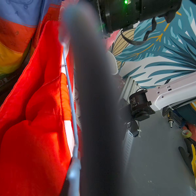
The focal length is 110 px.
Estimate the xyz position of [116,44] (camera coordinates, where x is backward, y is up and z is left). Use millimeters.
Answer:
(-667, 292, -103)

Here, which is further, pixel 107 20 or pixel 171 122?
pixel 171 122

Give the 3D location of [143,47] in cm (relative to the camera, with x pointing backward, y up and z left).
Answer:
(-63.6, 24.9, -23.2)

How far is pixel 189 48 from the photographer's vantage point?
0.578 metres

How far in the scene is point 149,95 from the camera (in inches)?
16.40

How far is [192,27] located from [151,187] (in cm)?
62.0

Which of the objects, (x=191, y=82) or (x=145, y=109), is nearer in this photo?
(x=191, y=82)

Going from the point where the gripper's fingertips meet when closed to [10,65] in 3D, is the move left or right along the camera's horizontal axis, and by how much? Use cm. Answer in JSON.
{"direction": "left", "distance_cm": 17.7}

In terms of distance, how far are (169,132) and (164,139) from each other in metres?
0.083

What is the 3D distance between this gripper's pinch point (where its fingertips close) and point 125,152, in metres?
0.412

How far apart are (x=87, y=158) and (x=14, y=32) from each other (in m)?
0.216

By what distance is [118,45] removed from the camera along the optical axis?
0.666 m

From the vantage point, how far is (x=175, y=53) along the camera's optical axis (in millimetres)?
607

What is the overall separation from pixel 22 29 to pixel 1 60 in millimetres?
85

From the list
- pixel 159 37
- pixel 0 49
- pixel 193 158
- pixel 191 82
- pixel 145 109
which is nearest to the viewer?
pixel 0 49

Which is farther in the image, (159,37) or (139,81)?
(139,81)

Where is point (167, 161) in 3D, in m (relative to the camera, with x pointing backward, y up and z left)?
(-0.572, -0.274, -0.312)

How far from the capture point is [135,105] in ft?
1.422

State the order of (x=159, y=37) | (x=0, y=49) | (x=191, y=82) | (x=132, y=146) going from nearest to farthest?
1. (x=0, y=49)
2. (x=191, y=82)
3. (x=132, y=146)
4. (x=159, y=37)

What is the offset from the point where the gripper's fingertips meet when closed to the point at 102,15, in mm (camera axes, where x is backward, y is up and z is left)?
(-92, 178, -23)

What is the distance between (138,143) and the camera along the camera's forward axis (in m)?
0.518

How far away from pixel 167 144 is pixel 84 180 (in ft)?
2.260

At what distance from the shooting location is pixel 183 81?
37.1cm

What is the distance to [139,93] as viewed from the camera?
1.451 ft

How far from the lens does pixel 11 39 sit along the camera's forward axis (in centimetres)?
17.2

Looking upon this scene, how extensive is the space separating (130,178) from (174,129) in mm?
471

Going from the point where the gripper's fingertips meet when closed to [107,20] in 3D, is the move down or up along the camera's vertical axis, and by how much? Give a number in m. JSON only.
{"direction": "up", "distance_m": 0.172}
